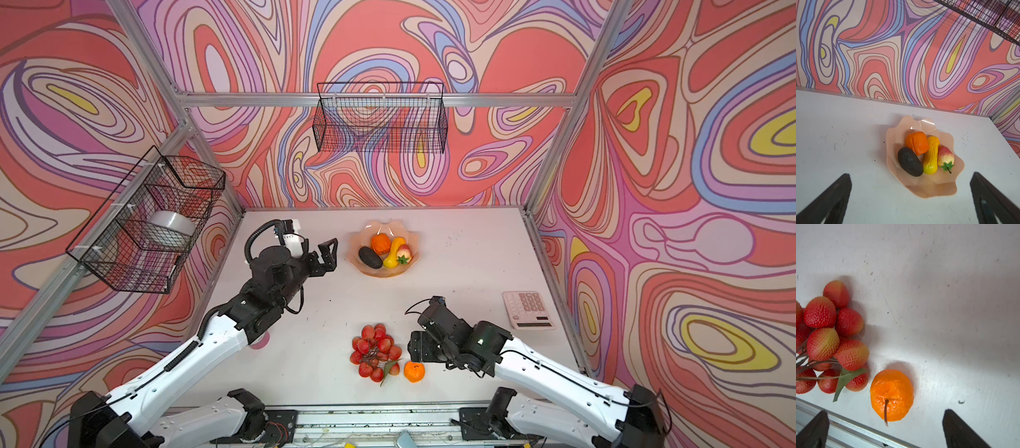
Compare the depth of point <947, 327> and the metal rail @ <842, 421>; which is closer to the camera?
point <947, 327>
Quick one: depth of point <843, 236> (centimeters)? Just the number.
20.0
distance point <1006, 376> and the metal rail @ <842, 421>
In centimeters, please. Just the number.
24.3
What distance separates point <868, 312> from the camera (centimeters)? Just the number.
20.3
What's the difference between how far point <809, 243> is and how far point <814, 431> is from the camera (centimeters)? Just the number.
14.5
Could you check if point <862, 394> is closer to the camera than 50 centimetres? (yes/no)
yes
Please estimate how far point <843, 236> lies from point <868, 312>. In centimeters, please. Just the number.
11.5
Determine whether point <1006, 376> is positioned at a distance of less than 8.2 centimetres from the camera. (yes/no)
no
